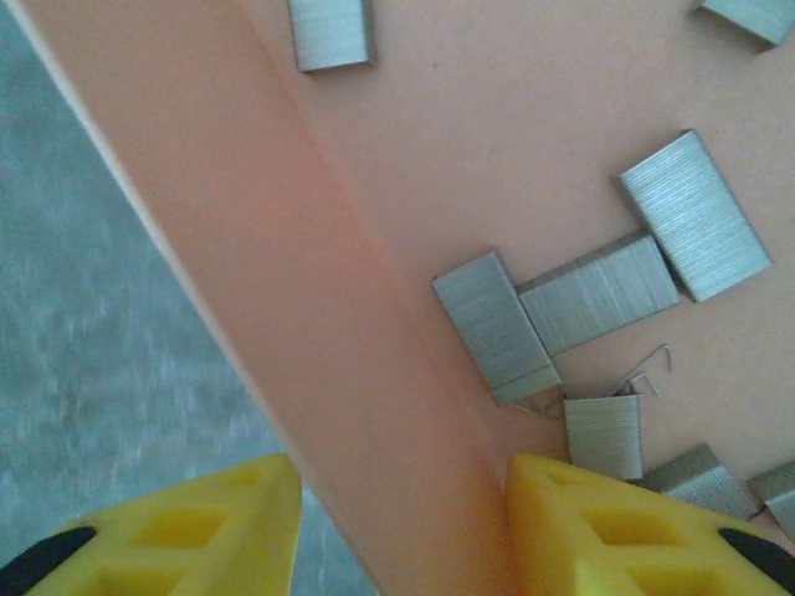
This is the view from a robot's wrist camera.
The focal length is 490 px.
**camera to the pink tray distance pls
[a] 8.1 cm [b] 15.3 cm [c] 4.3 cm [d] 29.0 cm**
a

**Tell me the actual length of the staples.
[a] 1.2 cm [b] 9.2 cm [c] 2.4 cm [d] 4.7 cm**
c

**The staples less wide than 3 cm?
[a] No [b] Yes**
b

